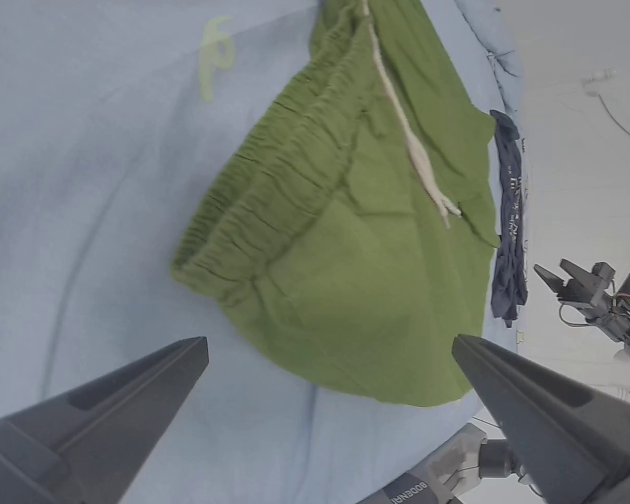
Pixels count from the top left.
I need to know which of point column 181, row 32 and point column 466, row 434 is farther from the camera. Point column 466, row 434
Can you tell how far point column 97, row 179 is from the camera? 8.5cm
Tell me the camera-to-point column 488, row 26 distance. 49.6cm
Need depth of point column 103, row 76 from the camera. 7.8cm
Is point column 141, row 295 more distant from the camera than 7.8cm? Yes
